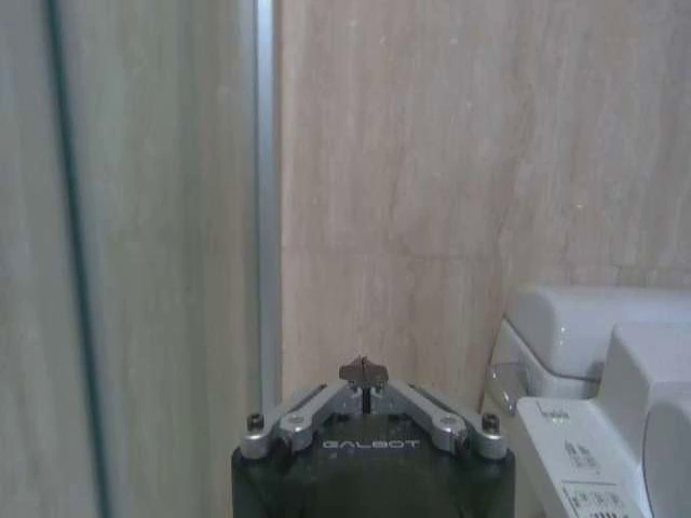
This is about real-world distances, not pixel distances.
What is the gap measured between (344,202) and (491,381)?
0.987 ft

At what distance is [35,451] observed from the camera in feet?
0.653

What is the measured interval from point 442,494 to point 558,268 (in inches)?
22.77

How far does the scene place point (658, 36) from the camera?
52.5 cm

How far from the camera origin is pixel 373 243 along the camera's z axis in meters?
0.585

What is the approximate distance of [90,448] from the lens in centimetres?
22.6

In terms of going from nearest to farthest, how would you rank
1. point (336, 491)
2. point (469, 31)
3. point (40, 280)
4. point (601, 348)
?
point (336, 491), point (40, 280), point (601, 348), point (469, 31)

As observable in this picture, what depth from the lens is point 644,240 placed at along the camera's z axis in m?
0.580

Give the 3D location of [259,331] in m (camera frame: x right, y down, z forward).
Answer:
(-0.153, 0.085, 0.594)

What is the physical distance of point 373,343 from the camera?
0.606 m

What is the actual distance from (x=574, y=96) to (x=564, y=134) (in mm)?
44

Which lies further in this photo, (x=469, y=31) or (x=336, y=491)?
(x=469, y=31)

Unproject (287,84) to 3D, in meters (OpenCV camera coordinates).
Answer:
(-0.102, -0.222, 0.572)

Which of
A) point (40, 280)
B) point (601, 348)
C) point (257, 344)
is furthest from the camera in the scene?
point (257, 344)

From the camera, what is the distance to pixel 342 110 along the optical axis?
22.43 inches

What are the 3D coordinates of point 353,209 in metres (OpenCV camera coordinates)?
(0.006, -0.068, 0.580)

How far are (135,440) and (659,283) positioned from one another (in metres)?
0.775

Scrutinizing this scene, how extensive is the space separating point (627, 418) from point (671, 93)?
432 millimetres

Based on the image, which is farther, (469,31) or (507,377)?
(469,31)

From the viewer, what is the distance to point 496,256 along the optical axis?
22.99 inches

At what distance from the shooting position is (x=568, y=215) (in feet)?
1.882

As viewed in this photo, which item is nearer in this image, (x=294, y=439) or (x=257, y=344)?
(x=294, y=439)

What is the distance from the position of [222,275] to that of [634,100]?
2.193ft
